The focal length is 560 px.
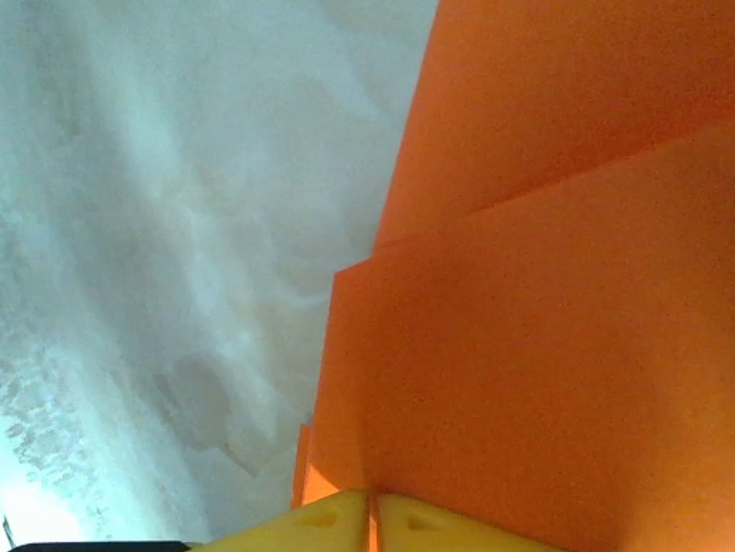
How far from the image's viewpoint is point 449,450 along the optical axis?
73 mm

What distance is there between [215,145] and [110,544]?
0.09 m

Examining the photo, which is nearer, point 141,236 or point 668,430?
point 668,430

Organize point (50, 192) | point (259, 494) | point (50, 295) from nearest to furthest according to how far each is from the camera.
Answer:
point (259, 494) < point (50, 192) < point (50, 295)

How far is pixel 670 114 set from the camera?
4.6 centimetres

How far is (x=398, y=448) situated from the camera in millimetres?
80

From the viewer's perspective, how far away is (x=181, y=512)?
16.8 centimetres

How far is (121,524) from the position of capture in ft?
0.74

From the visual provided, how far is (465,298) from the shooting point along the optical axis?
6.5 cm

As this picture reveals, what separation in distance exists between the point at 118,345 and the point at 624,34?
157mm

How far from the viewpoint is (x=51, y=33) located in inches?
5.44

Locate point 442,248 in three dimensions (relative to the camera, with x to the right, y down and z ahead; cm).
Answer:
(0.9, -0.3, 6.6)

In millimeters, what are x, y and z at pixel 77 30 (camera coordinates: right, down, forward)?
(-64, -54, 128)

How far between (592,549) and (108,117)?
0.13m

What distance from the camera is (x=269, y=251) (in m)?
0.10

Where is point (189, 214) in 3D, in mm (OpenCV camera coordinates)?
(-35, -12, 113)

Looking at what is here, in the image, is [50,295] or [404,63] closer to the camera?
[404,63]

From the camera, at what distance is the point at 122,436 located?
19.0cm

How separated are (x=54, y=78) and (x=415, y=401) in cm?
12.9

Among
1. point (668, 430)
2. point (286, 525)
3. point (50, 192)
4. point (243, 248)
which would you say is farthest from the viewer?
point (50, 192)

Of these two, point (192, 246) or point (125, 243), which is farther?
point (125, 243)

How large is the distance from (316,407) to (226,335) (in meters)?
0.03

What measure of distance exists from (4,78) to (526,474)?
7.38 inches
